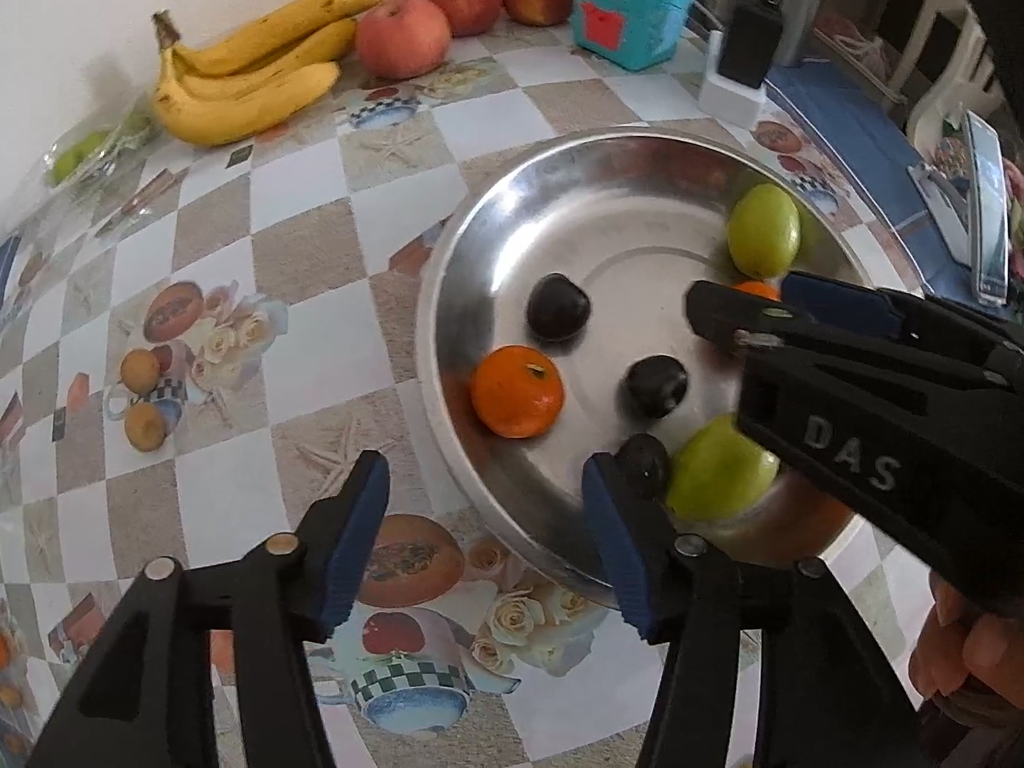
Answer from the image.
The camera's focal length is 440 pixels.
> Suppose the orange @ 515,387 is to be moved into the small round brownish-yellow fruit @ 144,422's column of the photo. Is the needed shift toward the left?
yes
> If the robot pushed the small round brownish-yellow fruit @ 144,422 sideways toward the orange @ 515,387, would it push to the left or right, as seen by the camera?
right
